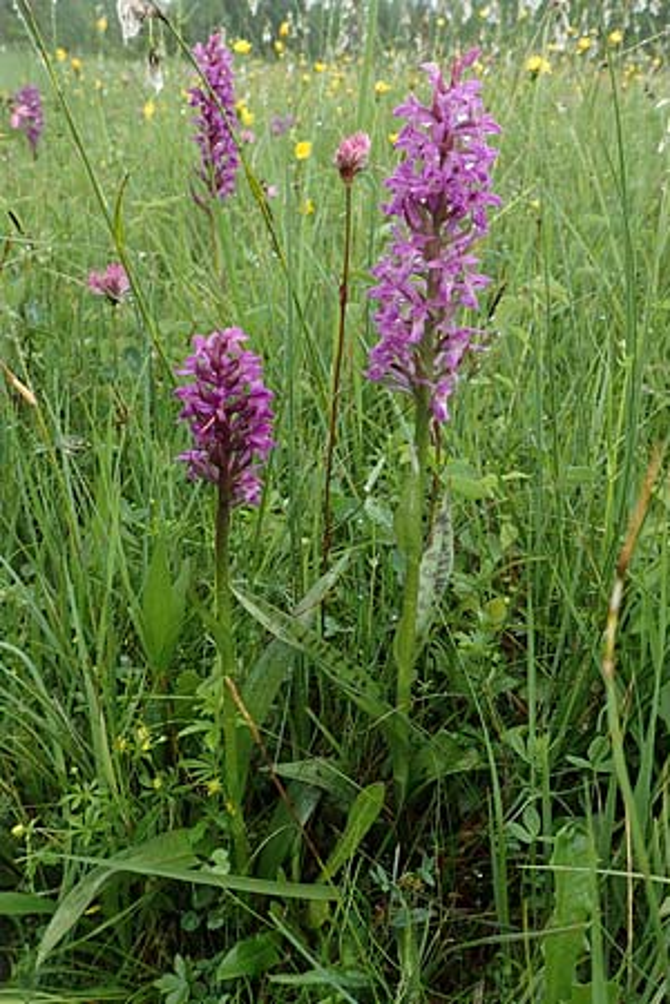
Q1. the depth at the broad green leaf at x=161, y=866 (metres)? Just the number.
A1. 0.550

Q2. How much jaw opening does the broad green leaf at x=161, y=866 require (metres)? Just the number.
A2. 0.013

